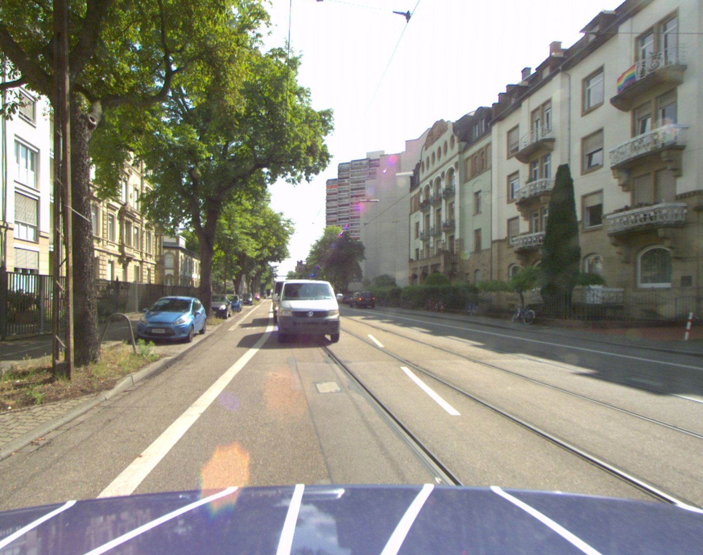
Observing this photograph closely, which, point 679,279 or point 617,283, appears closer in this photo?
point 679,279

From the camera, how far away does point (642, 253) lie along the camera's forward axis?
70.1 feet

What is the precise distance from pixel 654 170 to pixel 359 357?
19.1 m

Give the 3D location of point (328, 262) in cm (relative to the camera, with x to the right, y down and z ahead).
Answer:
(-499, -258, 7011)

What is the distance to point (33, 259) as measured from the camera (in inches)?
753

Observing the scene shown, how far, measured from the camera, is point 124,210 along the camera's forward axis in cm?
3110

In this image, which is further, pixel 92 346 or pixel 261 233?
pixel 261 233

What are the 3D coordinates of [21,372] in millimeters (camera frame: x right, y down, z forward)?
(-6013, 1713, 6070)

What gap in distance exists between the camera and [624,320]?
769 inches

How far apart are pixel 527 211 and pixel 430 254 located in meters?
18.8

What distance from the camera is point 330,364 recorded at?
28.7 feet

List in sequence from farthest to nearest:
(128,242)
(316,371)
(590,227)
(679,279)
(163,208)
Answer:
(128,242) > (590,227) > (679,279) > (163,208) > (316,371)

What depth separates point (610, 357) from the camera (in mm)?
11336

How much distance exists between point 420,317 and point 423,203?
77.6 ft

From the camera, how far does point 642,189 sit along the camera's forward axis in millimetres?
21496

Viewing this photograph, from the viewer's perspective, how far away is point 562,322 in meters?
18.1

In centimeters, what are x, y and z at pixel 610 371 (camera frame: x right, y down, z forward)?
(554, 208, 916)

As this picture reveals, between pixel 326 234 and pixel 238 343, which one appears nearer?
pixel 238 343

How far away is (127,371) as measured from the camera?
22.8 ft

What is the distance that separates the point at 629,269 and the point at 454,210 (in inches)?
842

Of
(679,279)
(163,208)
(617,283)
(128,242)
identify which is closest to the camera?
(163,208)

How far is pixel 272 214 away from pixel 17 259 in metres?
19.3

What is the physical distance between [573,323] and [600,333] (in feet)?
3.28
